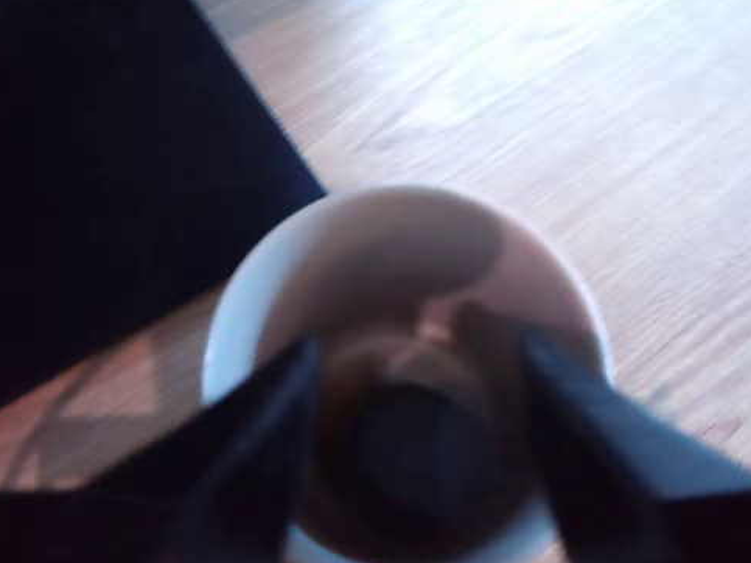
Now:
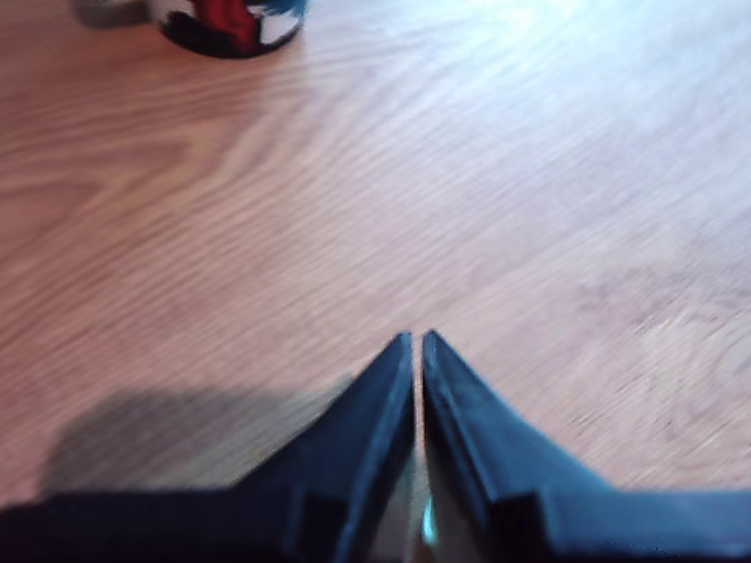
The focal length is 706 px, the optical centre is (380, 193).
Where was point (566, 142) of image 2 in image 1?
out of view
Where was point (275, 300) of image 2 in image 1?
out of view
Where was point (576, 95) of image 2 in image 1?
out of view
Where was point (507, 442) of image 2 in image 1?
on the gripper
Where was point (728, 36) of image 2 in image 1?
out of view
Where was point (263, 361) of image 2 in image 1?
out of view
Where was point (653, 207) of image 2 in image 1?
out of view
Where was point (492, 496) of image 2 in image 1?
on the gripper
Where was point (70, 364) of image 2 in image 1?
out of view
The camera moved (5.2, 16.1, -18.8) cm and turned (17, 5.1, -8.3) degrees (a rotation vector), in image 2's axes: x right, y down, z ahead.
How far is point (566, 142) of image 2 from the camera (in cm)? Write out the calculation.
Match in image 1: out of view, so can't triangulate
Depth by eye ≈ 41.1 cm
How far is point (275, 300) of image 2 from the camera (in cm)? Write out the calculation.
Match in image 1: out of view, so can't triangulate
Depth by eye ≈ 29.7 cm
